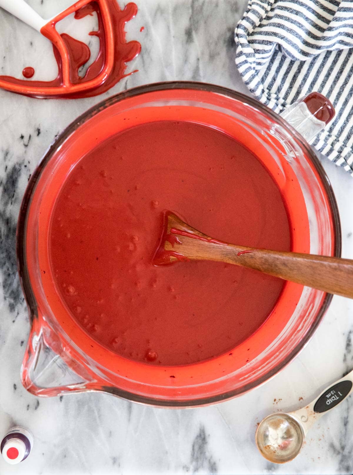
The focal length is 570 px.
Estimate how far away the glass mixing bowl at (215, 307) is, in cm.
45.5
